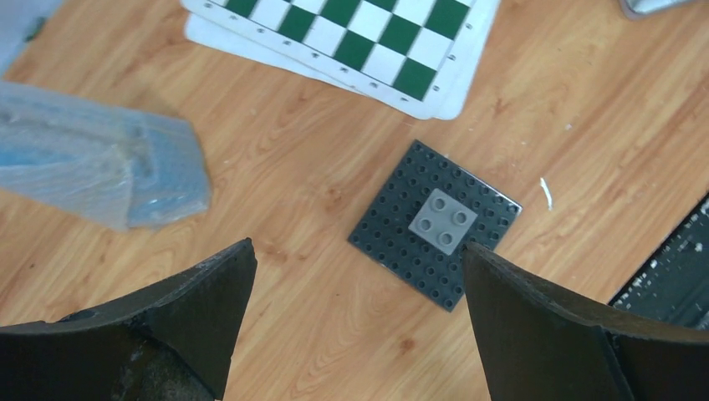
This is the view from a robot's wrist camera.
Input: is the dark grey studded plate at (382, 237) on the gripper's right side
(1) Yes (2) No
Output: (1)
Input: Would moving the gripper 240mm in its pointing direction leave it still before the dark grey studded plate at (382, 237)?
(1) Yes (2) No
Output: (2)
